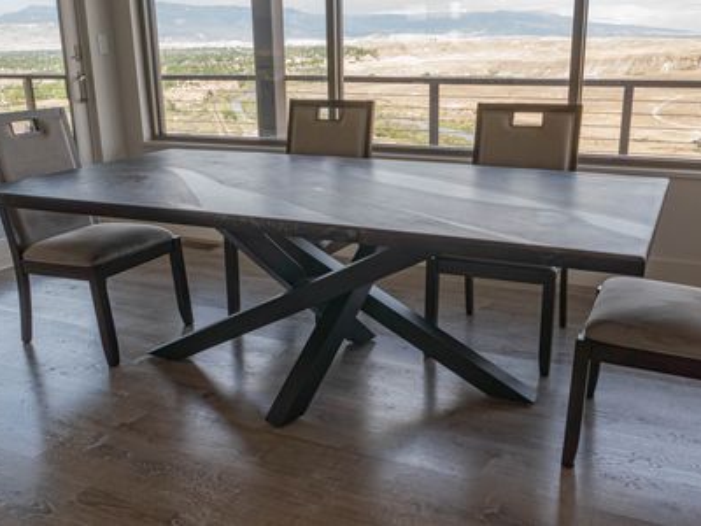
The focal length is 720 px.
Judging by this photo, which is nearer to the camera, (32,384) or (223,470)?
(223,470)

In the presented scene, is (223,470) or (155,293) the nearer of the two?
(223,470)

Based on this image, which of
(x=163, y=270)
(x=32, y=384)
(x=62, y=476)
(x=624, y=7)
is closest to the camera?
(x=62, y=476)

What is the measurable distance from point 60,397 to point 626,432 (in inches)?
73.3

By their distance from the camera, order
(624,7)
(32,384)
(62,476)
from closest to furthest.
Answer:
(62,476)
(32,384)
(624,7)

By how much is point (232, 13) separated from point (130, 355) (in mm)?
2355

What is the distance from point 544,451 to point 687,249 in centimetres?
170

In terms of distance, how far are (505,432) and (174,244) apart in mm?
1535

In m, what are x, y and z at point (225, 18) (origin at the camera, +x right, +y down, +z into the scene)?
(-0.75, -1.46, 4.33)

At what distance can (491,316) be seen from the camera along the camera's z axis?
10.4ft

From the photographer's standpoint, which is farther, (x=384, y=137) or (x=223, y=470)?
(x=384, y=137)

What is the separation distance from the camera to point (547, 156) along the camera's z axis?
2902 millimetres

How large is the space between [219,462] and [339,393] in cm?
53

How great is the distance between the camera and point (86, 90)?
4369mm

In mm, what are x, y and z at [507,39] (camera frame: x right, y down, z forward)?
(799, -1138, 3647)

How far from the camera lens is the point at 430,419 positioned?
7.52ft

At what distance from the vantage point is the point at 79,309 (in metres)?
3.35

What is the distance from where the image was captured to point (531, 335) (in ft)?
9.67

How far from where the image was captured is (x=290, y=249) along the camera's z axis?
260 cm

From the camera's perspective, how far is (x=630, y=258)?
1556 mm

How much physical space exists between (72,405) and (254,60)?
8.35 ft

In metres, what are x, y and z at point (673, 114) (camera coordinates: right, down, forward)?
(1.57, -0.72, 3.44)

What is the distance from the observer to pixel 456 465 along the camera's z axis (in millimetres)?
2036
